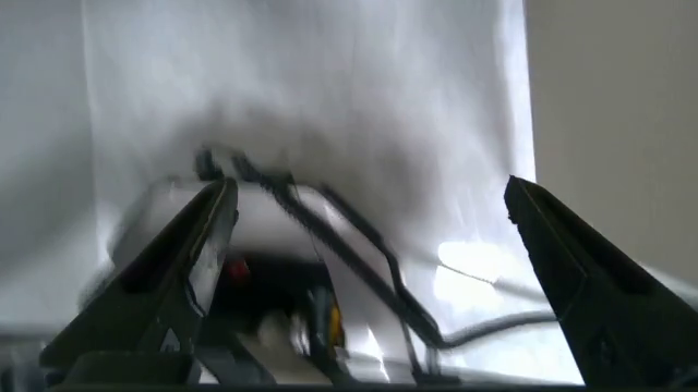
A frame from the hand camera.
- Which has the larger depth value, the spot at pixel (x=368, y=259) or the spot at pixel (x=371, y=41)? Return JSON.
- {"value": "spot at pixel (x=371, y=41)"}
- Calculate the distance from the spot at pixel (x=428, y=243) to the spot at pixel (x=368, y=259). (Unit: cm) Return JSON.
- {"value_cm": 24.7}
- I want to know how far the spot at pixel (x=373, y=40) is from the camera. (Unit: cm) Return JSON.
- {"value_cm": 66.1}
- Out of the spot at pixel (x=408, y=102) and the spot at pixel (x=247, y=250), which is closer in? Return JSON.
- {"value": "spot at pixel (x=247, y=250)"}
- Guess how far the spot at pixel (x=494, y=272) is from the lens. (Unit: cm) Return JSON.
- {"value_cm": 68.6}
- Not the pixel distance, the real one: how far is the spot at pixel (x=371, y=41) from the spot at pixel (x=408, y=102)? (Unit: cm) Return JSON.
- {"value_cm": 13.2}
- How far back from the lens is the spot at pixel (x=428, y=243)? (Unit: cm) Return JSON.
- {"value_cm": 69.6}
